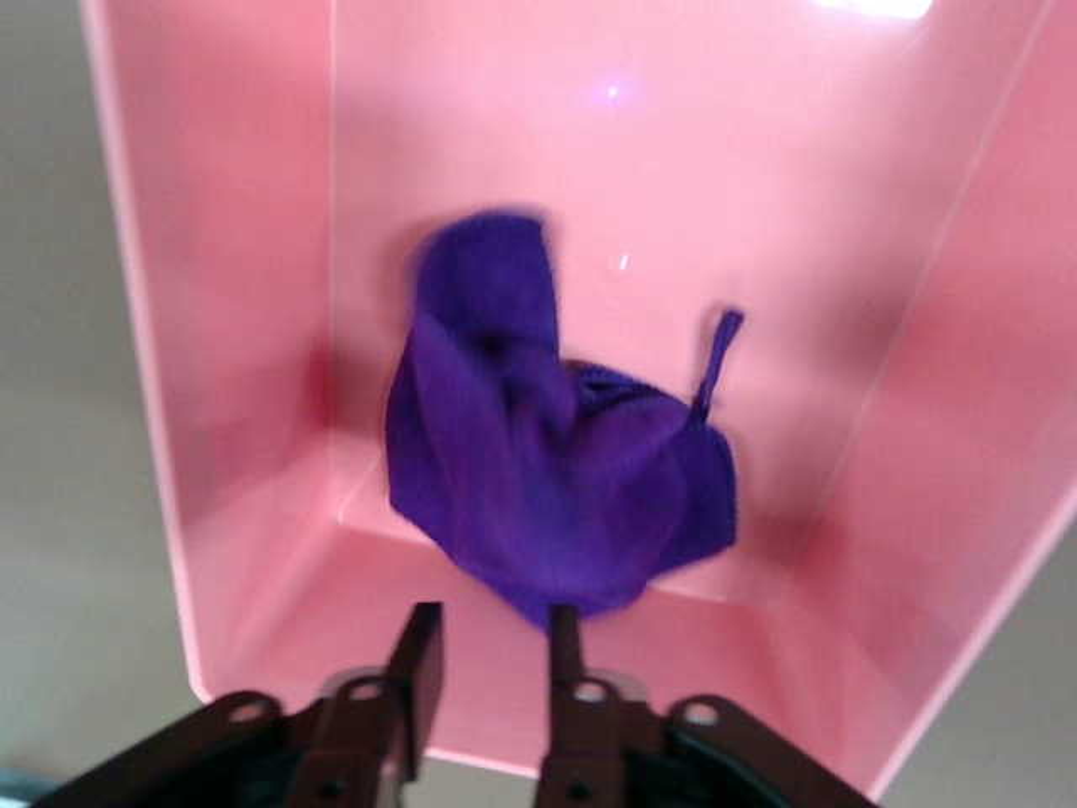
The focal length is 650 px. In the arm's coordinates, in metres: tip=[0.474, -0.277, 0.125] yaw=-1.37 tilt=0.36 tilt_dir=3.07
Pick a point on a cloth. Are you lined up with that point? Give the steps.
Cloth: at (569, 483)
Where the gripper would land: (526, 507)
Offset right in the picture ~ 0.013 m
Offset up in the picture ~ 0.005 m
Picture right, in the arm's axes = (cos(yaw), sin(yaw)) = (cos(-1.37), sin(-1.37)) = (0.199, -0.980)
Picture up, in the arm's axes = (-sin(yaw), cos(yaw)) = (0.980, 0.199)
Move = offset right * picture right + offset up * picture up = 0.013 * (0.199, -0.980) + 0.005 * (0.980, 0.199) = (0.007, -0.012) m
Target = tip + move = (0.474, -0.277) + (0.007, -0.012) = (0.481, -0.289) m
Distance to move = sqrt(0.007**2 + (-0.012)**2) = 0.014 m
Lined up (within 0.02 m)? 0.014 < 0.02, so yes
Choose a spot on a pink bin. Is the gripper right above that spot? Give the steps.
Pink bin: at (850, 172)
Where the gripper would land: (526, 507)
Offset right in the picture ~ 0.106 m
Offset up in the picture ~ 0.098 m
Picture right, in the arm's axes = (cos(yaw), sin(yaw)) = (cos(-1.37), sin(-1.37)) = (0.199, -0.980)
Picture up, in the arm's axes = (-sin(yaw), cos(yaw)) = (0.980, 0.199)
Move = offset right * picture right + offset up * picture up = 0.106 * (0.199, -0.980) + 0.098 * (0.980, 0.199) = (0.117, -0.084) m
Target = tip + move = (0.474, -0.277) + (0.117, -0.084) = (0.591, -0.361) m
Distance to move = sqrt(0.117**2 + (-0.084)**2) = 0.144 m
Lined up (within 0.02 m)? 0.144 >= 0.02, so no
